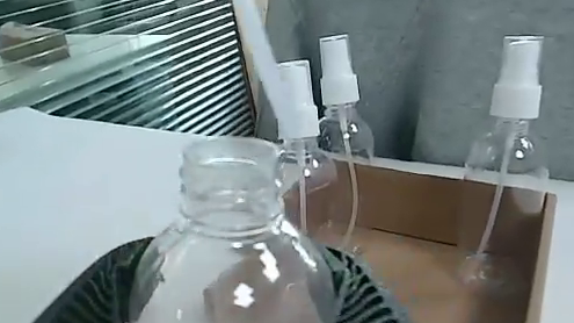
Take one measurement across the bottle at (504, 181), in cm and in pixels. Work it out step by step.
Real size ≈ 16.2 cm
Opposite edges: (491, 289), (523, 36)
Size in pixels = √((523 - 491)² + (289 - 36)²) = 255 px
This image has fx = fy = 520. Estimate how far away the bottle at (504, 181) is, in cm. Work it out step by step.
Distance from the camera = focal length · real size / size in pixels = 520 · 16.2 / 255 = 33.0 cm
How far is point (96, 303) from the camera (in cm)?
10.1
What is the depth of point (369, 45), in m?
0.510
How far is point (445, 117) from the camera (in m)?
0.506
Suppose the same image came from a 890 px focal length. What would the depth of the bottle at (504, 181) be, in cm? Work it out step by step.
Distance from the camera = focal length · real size / size in pixels = 890 · 16.2 / 255 = 56.5 cm
